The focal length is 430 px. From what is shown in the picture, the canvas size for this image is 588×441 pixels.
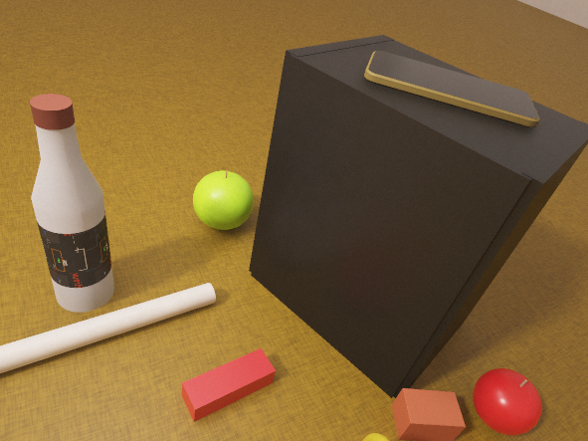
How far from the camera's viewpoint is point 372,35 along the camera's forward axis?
1575 millimetres

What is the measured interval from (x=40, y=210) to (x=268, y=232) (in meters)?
0.23

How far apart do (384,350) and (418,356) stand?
0.04 m

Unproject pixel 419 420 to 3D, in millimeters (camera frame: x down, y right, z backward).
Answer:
(191, 120, -409)

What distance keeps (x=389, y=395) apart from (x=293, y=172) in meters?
0.26

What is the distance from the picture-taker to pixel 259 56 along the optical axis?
1.19 m

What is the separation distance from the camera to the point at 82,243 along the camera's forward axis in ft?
1.37

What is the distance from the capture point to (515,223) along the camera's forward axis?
306mm

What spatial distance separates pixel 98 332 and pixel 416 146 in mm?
353

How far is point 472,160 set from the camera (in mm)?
308

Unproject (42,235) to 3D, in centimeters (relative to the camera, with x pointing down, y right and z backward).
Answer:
(1.4, -23.8, -41.5)

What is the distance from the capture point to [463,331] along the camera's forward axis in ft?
1.82

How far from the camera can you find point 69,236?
0.41 metres

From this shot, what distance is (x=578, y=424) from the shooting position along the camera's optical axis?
478 mm

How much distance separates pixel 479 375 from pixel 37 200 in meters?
0.50

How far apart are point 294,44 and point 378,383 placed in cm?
112.1

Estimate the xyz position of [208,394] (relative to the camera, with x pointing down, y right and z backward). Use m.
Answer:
(0.163, -0.080, -0.405)

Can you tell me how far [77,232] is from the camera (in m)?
0.41
